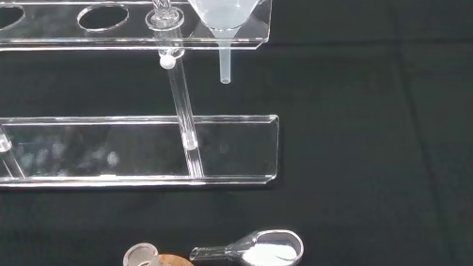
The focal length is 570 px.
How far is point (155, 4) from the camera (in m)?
0.524
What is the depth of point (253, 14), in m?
0.540
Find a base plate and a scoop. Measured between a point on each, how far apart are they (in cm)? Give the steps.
Base plate: at (57, 151), depth ≈ 65.2 cm
Scoop: at (270, 249), depth ≈ 54.8 cm
Offset across the image ≈ 25.7 cm
Depth offset = 65.2 - 54.8 = 10.4 cm
Straight-line distance = √(offset across the image² + depth offset²) = √(25.7² + 10.4²) = 27.7 cm
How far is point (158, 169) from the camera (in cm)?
63.2
